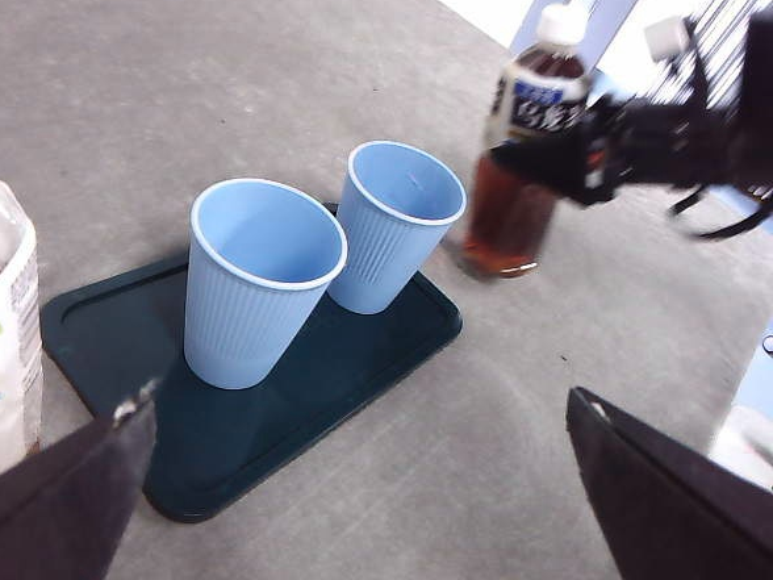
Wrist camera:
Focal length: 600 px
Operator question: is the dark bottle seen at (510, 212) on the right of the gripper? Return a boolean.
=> True
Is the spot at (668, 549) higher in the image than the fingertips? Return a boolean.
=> False.
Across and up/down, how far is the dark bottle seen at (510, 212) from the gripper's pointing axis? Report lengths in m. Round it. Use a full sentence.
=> The alignment correction needed for the dark bottle seen at (510, 212) in gripper coordinates is 0.12 metres right and 0.06 metres down.
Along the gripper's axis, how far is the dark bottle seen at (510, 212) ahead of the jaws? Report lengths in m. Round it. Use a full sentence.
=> The axial distance from the jaws to the dark bottle seen at (510, 212) is 0.38 metres.
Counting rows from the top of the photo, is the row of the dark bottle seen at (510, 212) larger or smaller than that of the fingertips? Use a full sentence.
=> The row number is smaller for the dark bottle seen at (510, 212).
